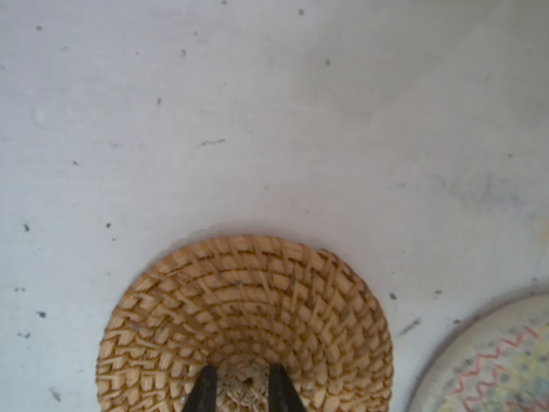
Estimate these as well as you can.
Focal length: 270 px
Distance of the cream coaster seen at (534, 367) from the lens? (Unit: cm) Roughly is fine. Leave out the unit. 11
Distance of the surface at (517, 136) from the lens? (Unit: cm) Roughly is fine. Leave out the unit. 10
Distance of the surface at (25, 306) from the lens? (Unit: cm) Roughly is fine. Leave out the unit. 8
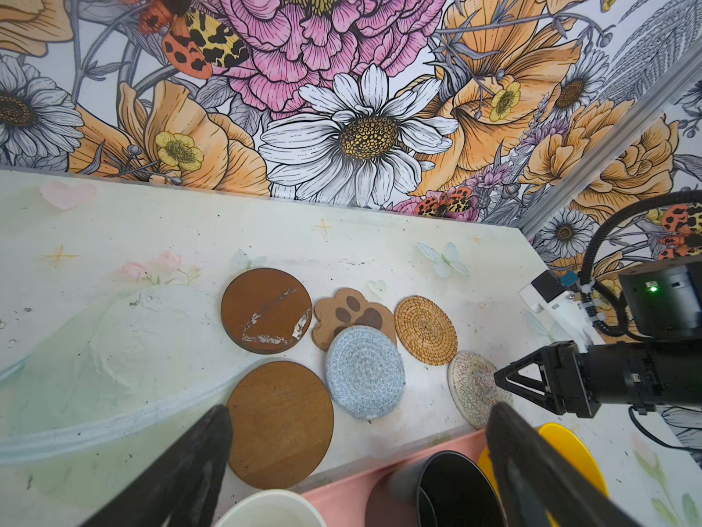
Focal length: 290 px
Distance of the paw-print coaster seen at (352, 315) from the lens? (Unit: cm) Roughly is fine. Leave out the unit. 42
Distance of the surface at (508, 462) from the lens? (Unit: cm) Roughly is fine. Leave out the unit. 8
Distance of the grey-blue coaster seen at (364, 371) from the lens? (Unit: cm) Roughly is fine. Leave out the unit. 37
